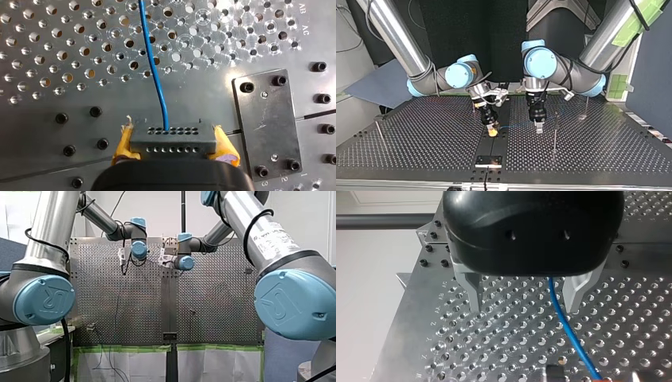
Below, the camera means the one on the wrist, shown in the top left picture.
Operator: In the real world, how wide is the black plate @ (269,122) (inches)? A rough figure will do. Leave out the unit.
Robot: 2
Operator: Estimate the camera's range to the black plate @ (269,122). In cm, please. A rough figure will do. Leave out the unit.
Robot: 22
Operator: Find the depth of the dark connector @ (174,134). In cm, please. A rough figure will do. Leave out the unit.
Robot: 12
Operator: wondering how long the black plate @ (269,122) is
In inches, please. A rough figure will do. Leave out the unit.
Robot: 4
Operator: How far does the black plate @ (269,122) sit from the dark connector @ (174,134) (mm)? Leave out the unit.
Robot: 142
